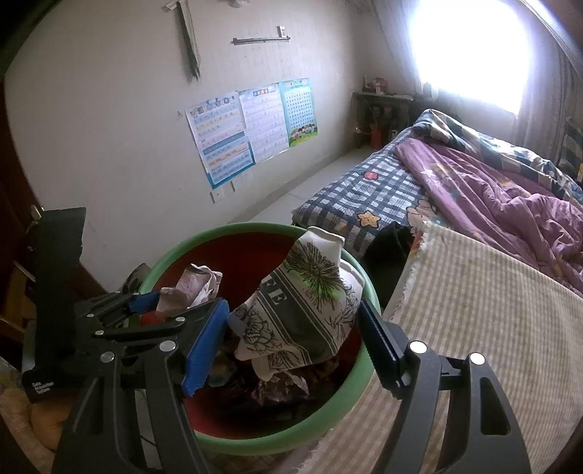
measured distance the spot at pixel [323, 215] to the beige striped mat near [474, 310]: 0.710 m.
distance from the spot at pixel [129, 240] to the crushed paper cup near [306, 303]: 1.372 m.
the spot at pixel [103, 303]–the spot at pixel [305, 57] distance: 2.078 m.
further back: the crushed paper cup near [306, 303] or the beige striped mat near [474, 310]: The beige striped mat.
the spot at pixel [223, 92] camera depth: 1.114 m.
